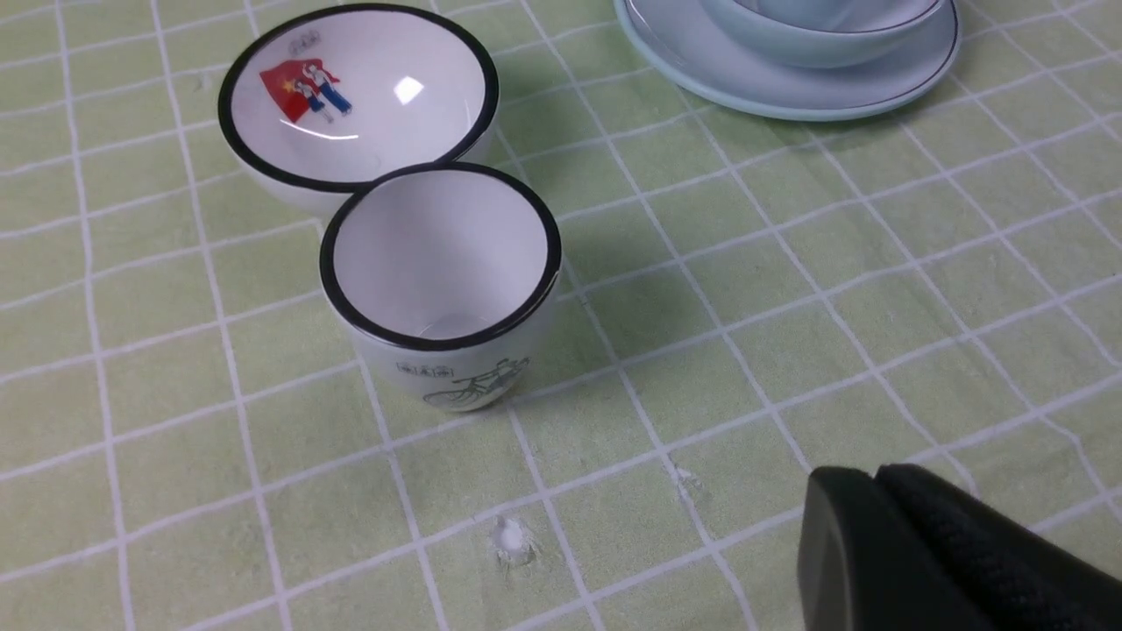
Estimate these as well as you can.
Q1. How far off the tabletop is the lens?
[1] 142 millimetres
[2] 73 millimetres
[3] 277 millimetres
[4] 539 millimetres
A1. [3] 277 millimetres

